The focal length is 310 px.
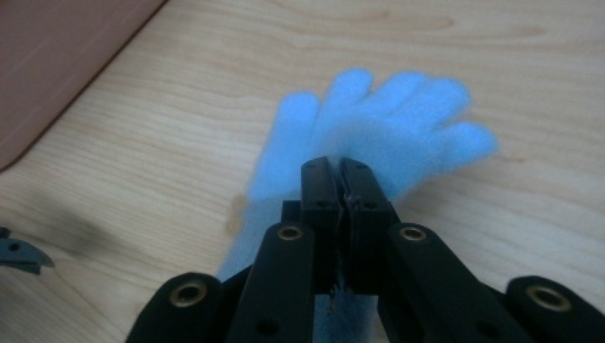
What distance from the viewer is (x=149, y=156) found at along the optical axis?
18.7 cm

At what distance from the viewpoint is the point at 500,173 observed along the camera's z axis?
14.7 cm

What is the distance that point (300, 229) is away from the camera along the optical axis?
7.6cm

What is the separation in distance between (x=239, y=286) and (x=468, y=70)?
17.8cm

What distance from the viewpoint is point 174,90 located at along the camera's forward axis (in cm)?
21.1

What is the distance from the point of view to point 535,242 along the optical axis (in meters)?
0.13

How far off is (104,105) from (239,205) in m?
0.13

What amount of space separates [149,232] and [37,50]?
0.14 m

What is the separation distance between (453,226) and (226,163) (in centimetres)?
12.0

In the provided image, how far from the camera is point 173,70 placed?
0.22m

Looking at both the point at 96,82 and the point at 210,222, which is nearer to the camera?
the point at 210,222

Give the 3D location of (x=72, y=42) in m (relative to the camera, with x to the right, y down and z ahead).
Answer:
(-0.154, -0.086, 0.206)

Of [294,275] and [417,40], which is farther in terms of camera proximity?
[417,40]

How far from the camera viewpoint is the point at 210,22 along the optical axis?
0.24 metres

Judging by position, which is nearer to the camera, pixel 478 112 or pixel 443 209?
pixel 443 209

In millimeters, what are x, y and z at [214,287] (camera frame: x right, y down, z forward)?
(-17, 22, 59)

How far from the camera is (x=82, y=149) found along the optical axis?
0.20m

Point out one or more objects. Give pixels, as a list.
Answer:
- blue glove (398, 122)
